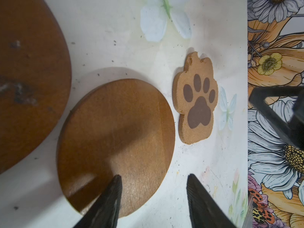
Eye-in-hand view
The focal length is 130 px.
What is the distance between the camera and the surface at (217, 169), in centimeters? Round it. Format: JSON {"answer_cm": 27}
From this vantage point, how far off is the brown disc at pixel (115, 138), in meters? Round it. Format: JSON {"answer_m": 0.10}
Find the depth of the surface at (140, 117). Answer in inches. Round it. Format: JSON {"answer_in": 5}
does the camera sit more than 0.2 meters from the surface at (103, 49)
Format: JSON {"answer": false}
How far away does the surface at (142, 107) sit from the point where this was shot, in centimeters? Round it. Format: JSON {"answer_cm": 12}
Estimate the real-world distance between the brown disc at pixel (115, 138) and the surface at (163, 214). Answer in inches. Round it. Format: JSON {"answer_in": 5}
